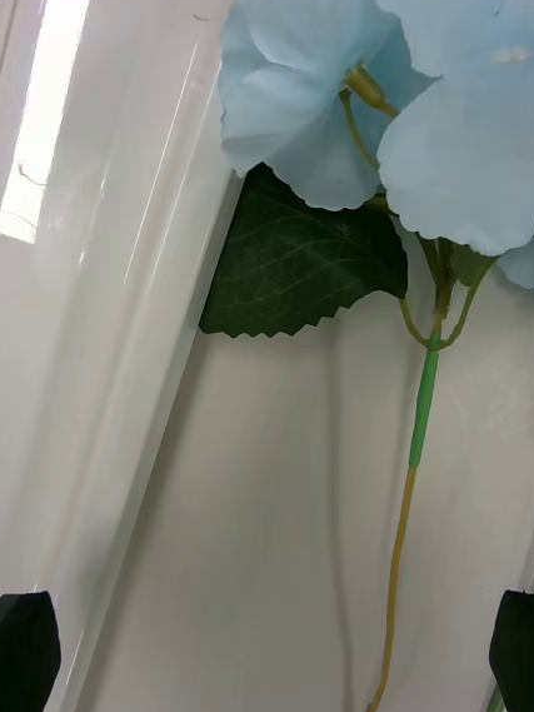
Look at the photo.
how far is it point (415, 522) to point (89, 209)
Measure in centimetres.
17.1 cm.
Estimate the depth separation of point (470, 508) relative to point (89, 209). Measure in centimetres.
5.2 cm.
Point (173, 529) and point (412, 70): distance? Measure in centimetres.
16.4 cm.
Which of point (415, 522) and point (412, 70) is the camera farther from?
Point (415, 522).
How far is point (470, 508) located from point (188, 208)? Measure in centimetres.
16.7 cm.
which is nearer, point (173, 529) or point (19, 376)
Point (19, 376).
